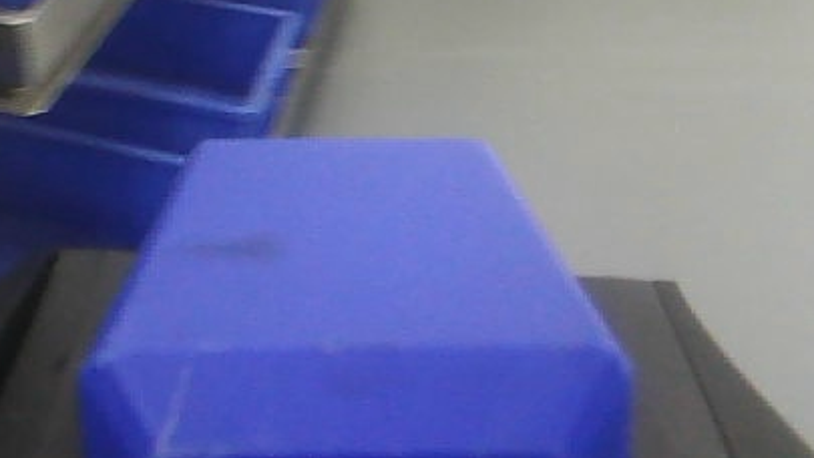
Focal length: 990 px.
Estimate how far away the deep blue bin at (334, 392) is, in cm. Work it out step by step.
Real span ≈ 4.1 cm
Endpoints: (83, 392), (630, 392)
Apparent span = 630 - 83 = 547 px
Depth = focal length × real span / apparent span = 990 × 4.1 / 547 = 7.4 cm
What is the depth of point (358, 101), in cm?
234.2
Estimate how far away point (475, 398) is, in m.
0.07
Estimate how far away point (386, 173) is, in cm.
11.0
